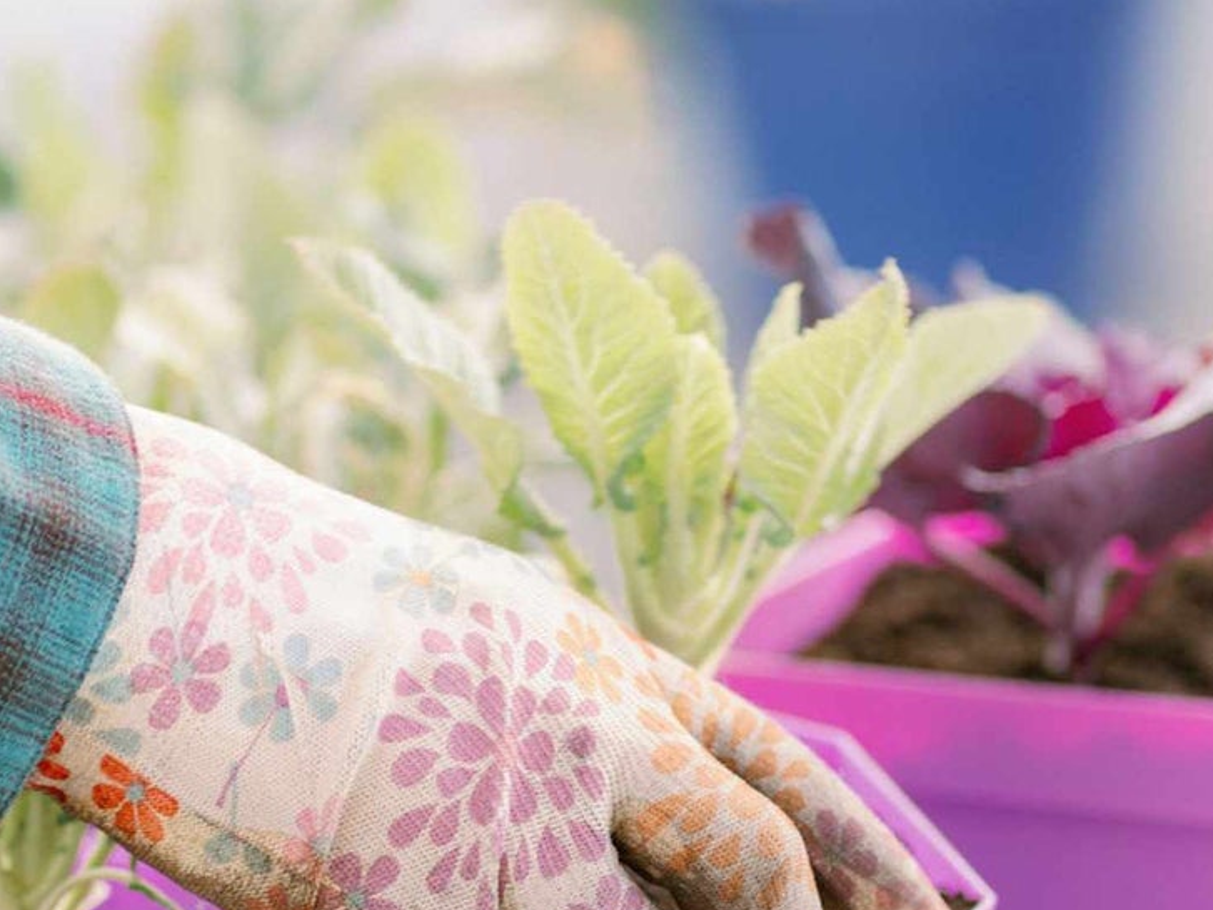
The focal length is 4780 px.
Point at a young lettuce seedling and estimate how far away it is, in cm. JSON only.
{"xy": [681, 406], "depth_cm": 91.5}
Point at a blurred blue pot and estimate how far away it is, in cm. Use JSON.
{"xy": [941, 70], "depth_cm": 291.6}
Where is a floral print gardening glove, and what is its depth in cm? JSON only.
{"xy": [473, 812], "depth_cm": 82.6}
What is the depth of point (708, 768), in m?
0.839
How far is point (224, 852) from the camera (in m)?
0.829
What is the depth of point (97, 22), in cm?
327.6
